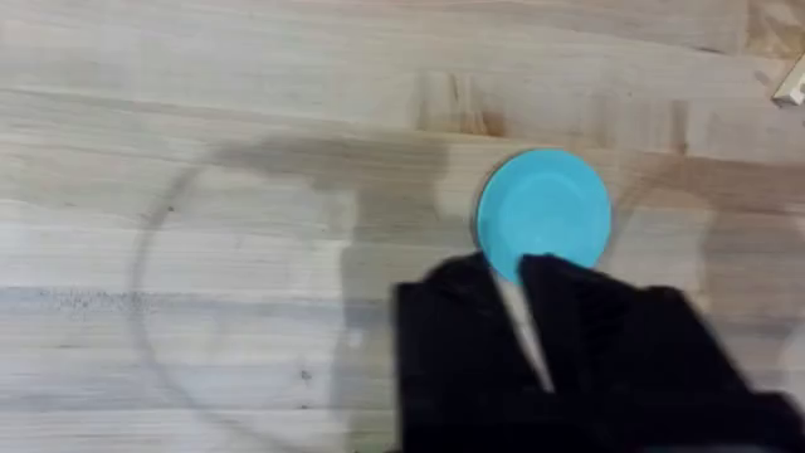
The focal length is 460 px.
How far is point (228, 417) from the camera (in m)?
0.355
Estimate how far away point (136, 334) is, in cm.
33.9
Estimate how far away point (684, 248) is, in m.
0.404
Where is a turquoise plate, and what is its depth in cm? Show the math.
Position in the image: (544, 214)
Edges: (475, 225), (609, 199)
Size in pixels = √((609 - 475)² + (225 - 199)²) = 136 px
Actual size ≈ 11.6 cm
Distance = focal length × actual size / size in pixels = 460 × 11.6 / 136 = 39.2 cm
